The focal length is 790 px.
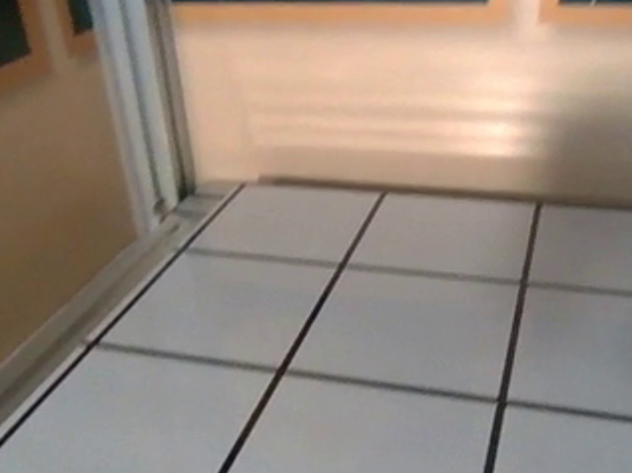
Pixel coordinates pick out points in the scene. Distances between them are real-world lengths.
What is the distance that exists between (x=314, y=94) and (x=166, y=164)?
0.118m

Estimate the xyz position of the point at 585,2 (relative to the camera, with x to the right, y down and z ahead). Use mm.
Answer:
(159, -137, 472)

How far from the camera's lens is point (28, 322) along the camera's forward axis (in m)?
0.468

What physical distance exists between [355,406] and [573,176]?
0.260 m

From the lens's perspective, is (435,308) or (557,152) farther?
(557,152)

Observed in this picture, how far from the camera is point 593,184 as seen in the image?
1.677ft

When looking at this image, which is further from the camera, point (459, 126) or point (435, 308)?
point (459, 126)

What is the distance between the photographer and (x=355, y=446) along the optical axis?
1.014 ft

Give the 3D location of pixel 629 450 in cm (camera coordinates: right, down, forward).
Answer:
(12.1, 8.2, 29.5)

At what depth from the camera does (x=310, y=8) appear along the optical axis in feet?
1.726

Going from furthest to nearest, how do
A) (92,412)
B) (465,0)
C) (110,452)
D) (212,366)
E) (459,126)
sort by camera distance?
(459,126) → (465,0) → (212,366) → (92,412) → (110,452)

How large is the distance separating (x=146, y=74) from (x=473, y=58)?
0.217 metres

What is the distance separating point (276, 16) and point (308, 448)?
1.054 ft

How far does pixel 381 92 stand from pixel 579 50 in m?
0.127

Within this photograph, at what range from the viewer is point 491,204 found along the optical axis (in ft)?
1.628

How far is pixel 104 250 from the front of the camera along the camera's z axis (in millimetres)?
540

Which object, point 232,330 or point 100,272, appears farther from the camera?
point 100,272

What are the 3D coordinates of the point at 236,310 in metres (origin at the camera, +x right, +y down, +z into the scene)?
(-0.041, 0.038, 0.408)

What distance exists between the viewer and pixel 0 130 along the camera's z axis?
0.449 m

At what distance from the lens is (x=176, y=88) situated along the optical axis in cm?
57.0

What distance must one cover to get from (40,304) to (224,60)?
0.684ft

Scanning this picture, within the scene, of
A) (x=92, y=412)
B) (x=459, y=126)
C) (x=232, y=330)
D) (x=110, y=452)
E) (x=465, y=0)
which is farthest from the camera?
(x=459, y=126)

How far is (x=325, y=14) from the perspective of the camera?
1.720 feet
